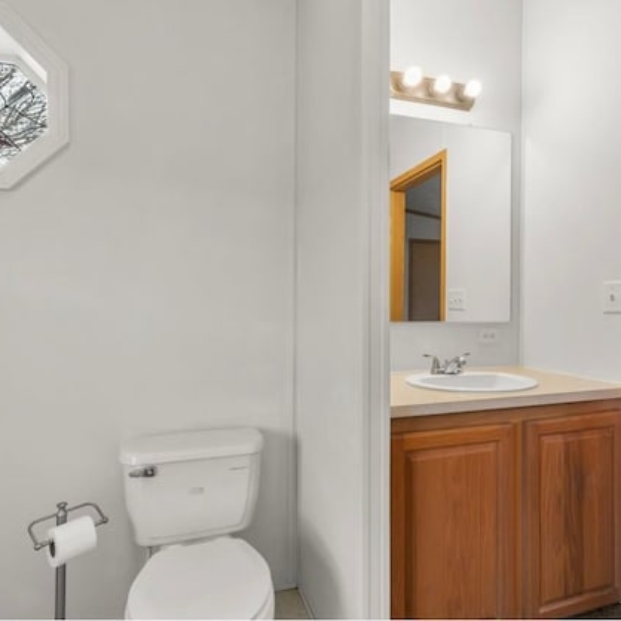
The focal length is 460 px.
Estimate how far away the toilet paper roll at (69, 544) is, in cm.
125.0
